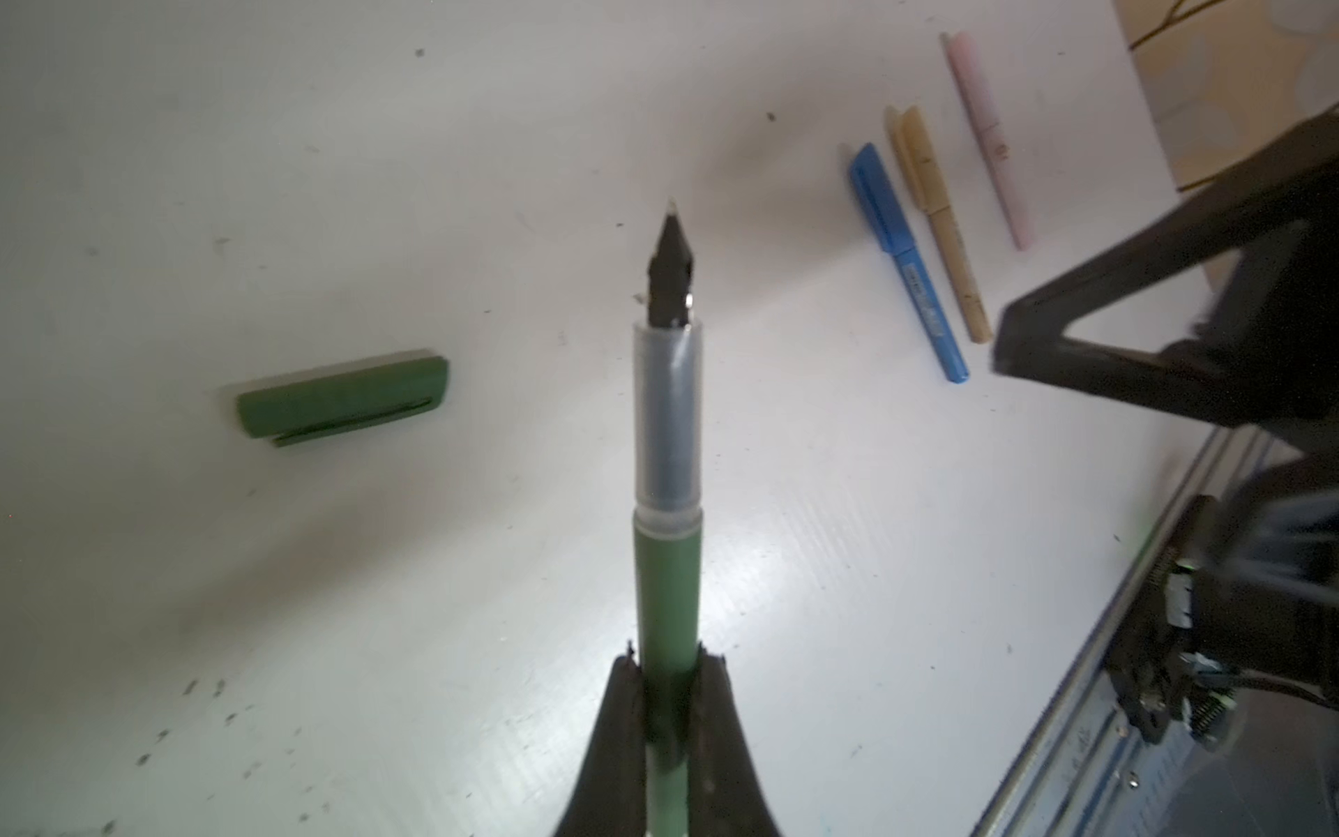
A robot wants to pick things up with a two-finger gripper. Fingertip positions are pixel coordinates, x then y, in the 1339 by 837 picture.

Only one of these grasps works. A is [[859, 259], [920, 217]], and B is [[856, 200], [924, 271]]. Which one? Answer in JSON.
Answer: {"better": "A", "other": "slips"}

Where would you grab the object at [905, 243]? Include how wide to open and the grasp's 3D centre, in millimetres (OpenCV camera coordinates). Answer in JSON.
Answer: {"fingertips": [[883, 277], [921, 245]], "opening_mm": 40, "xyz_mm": [134, -84, 268]}

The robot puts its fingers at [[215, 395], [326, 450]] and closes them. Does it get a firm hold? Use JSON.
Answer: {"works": false, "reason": "slips"}

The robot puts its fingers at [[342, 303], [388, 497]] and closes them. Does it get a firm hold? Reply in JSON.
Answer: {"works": true}

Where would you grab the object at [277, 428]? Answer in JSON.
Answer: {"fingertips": [[341, 340], [375, 464]]}

